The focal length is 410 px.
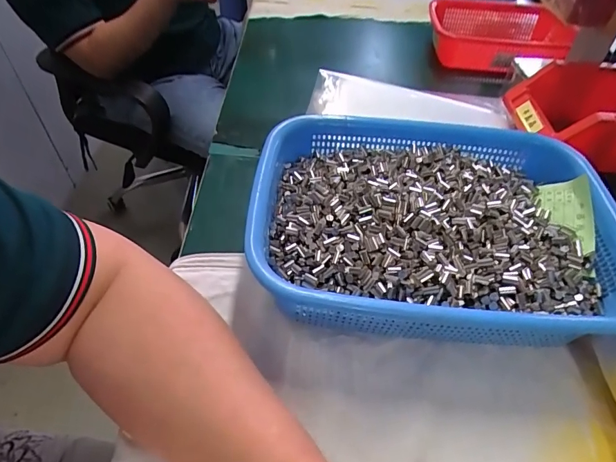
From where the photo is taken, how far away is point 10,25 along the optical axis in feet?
3.200

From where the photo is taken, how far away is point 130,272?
0.269 meters

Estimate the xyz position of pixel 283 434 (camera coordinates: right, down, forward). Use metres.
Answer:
(-0.014, 0.113, 0.229)

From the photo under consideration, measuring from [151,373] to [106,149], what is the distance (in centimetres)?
105.5

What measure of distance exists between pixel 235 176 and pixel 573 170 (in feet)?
1.047

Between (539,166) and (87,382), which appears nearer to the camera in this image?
(87,382)

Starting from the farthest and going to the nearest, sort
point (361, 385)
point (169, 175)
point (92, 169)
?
1. point (169, 175)
2. point (92, 169)
3. point (361, 385)

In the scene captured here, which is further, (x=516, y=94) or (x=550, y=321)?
(x=516, y=94)

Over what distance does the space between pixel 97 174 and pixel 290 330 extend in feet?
3.626

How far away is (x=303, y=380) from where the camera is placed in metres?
0.298

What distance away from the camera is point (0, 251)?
0.202m

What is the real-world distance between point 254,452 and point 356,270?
141mm

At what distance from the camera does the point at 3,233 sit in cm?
20.9

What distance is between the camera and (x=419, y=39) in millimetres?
772

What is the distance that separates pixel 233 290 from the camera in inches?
13.39

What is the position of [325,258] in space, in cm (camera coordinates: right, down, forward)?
(1.3, 2.1, 31.3)

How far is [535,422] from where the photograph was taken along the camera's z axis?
0.289 m

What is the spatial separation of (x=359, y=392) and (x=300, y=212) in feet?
0.472

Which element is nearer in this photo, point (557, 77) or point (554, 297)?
point (554, 297)

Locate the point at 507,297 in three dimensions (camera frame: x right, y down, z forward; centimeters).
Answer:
(14.0, 4.7, 29.5)

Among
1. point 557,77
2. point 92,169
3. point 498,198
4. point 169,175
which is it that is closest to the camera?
point 498,198

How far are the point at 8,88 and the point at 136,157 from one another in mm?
463

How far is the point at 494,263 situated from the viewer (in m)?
0.309
